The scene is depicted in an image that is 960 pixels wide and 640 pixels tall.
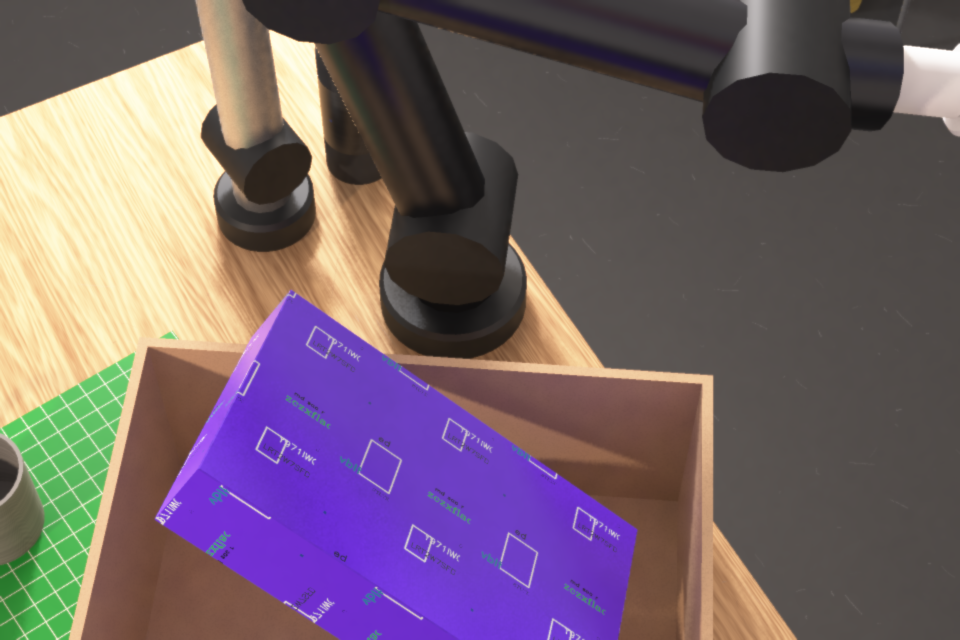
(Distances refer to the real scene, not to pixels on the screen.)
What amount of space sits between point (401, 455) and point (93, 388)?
15.54 inches

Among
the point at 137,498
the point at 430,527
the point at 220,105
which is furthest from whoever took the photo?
the point at 220,105

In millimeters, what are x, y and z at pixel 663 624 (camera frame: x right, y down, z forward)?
(135, 223, 1246)

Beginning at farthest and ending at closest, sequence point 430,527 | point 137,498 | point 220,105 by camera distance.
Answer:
point 220,105 → point 137,498 → point 430,527

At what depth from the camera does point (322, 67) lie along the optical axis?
1380 mm

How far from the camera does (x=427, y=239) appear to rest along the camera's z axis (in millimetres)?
1266

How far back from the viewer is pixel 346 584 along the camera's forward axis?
0.987 meters

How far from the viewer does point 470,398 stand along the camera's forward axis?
3.957 ft

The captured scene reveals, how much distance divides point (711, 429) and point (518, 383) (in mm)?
138

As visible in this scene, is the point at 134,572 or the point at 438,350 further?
the point at 438,350

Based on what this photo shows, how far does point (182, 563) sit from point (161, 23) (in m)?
1.637

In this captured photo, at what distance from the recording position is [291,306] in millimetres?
1099

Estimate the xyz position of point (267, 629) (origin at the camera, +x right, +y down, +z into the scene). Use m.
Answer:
(-0.155, 0.226, 1.242)

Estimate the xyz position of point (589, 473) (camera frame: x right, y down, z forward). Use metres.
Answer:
(0.083, 0.116, 1.280)

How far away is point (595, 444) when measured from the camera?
1.245m

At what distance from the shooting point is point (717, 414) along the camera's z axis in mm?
2322

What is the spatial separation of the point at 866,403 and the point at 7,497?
1414 millimetres

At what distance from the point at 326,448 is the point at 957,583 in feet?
4.498

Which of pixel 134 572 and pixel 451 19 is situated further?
pixel 134 572

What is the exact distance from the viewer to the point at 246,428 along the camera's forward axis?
39.45 inches

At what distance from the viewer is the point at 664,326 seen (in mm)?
2406

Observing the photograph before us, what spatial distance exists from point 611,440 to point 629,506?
0.086 meters

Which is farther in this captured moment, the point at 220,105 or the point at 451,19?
the point at 220,105
